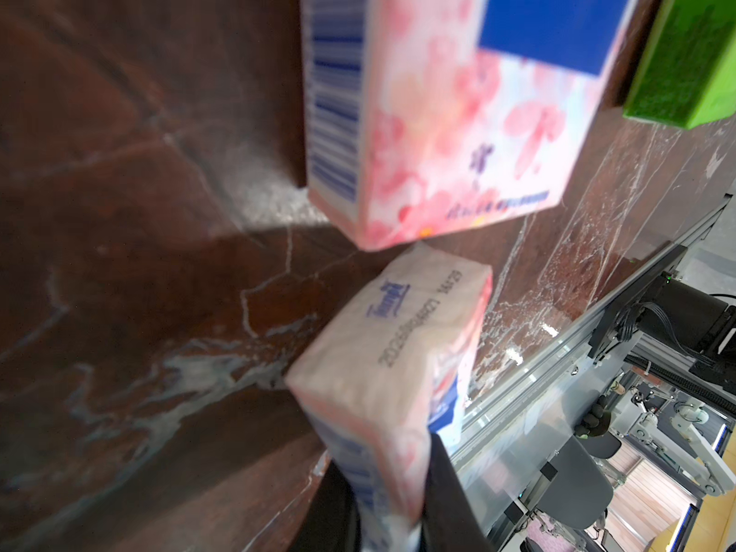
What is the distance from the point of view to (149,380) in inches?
2.52

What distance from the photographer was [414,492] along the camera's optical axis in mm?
61

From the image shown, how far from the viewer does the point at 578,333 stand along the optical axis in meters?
0.261

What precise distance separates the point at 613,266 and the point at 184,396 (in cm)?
28.4

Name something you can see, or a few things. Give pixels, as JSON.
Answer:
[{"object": "pink packet", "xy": [394, 364]}]

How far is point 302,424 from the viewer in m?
0.098

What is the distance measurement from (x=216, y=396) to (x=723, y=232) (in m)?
0.757

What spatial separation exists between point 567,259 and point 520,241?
6.4 centimetres

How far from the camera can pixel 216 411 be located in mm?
77

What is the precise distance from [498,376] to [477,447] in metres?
0.070

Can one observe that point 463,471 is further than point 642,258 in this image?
No

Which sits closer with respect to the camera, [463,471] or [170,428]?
[170,428]

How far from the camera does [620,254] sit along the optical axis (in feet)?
0.741

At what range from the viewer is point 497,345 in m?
0.164

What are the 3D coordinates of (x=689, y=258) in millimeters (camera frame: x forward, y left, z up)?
(480, -542, 28)

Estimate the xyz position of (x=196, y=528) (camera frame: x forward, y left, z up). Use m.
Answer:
(0.093, 0.049, -0.068)

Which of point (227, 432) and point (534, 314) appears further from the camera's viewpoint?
point (534, 314)

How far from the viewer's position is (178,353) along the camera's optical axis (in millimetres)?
65
